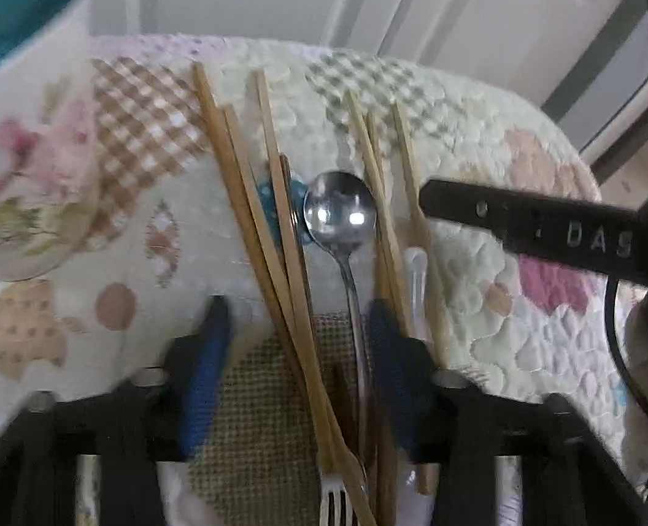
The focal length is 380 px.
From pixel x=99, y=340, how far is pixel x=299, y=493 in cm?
10.5 cm
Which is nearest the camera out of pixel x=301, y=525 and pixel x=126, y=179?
pixel x=301, y=525
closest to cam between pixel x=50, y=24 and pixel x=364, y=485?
pixel x=50, y=24
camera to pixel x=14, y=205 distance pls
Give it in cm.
9.2 cm
